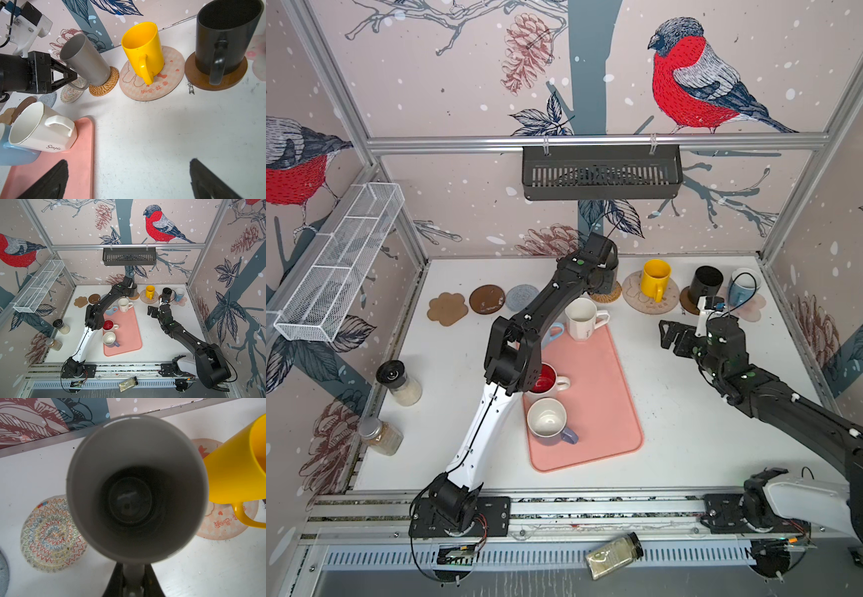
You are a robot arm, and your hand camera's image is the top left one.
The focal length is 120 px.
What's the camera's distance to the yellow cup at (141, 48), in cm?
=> About 23.4 cm.
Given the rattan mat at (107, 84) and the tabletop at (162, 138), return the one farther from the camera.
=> The rattan mat is deeper.
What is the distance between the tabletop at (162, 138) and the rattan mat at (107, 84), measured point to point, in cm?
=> I'd say 21.4 cm.
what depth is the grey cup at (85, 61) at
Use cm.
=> About 28.3 cm from the camera.
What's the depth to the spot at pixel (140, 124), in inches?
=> The spot at pixel (140, 124) sits about 10.6 in away.
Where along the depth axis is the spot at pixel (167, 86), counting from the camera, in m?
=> About 0.286 m from the camera.
